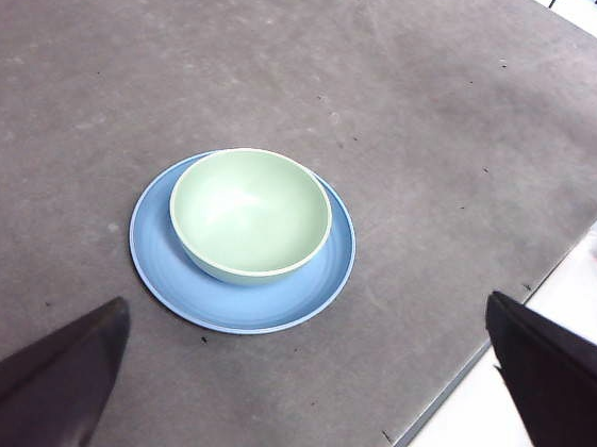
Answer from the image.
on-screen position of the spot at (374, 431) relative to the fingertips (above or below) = below
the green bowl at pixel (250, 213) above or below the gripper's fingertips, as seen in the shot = above
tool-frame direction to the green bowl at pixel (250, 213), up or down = down
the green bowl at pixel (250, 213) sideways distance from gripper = left 2.3 inches
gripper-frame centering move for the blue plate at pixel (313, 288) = right 0.1 inches, down 6.3 inches
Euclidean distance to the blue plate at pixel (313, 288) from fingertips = 12.2 inches
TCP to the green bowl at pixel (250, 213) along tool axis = 13.1 inches
